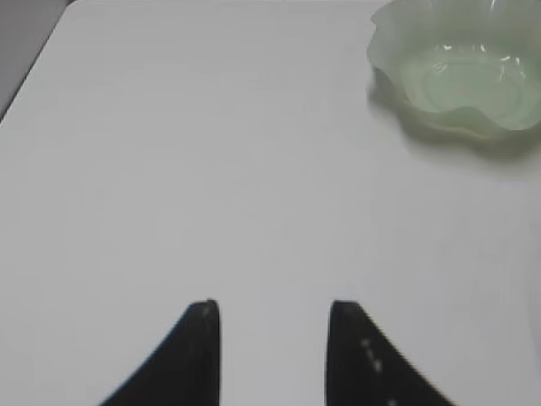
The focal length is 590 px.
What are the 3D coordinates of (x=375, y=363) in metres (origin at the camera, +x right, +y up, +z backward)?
(0.016, -0.025, -0.092)

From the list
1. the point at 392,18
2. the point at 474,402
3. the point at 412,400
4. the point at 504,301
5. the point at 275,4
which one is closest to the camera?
the point at 412,400

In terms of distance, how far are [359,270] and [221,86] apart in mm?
249

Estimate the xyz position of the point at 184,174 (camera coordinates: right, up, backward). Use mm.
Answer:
(-72, 24, -493)

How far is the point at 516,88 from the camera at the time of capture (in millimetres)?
572

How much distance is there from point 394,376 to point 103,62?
0.578 m

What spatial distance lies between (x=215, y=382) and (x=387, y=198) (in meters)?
0.381

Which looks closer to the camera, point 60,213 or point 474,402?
point 474,402

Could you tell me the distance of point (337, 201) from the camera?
18.55 inches

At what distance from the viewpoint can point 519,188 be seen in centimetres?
48.0

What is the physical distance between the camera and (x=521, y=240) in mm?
444

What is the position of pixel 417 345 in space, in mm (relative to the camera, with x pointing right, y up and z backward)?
(94, -91, -386)

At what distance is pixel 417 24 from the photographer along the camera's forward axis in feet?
1.857

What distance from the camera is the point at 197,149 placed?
0.514 metres

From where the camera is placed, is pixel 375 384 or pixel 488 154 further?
pixel 488 154

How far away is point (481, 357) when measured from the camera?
0.380 m

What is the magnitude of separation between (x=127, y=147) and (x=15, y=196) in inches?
3.93

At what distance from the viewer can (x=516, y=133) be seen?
525 millimetres

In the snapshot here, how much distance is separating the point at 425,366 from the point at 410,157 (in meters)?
0.193

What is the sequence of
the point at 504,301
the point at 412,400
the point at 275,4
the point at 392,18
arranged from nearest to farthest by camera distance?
1. the point at 412,400
2. the point at 504,301
3. the point at 392,18
4. the point at 275,4

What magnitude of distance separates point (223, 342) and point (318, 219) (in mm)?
126

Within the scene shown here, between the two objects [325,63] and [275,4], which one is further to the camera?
[275,4]

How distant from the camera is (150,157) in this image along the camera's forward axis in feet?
1.668
